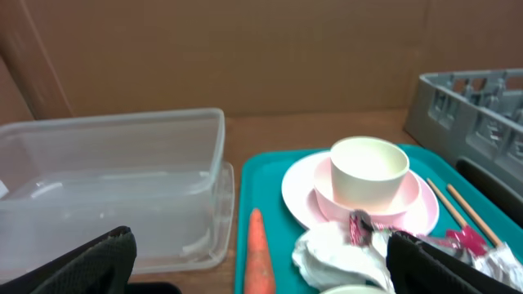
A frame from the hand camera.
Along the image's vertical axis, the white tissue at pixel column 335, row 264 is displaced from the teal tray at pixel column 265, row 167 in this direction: down.
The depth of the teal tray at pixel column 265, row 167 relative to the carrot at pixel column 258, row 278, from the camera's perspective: farther.
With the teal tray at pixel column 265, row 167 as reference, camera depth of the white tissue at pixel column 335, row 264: closer.
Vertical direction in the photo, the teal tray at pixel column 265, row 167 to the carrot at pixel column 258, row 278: down.
